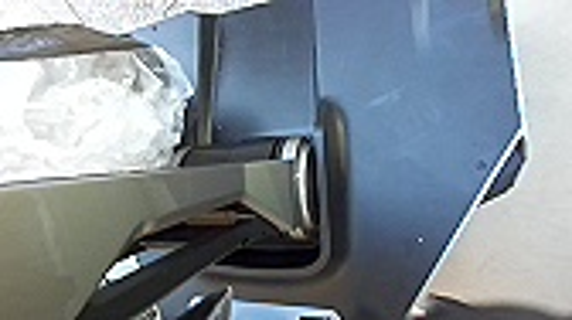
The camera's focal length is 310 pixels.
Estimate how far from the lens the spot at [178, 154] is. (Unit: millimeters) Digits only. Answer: 382
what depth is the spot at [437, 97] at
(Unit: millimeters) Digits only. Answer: 360
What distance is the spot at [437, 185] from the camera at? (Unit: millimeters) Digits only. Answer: 352
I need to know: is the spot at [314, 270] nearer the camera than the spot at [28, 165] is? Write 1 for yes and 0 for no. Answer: 0
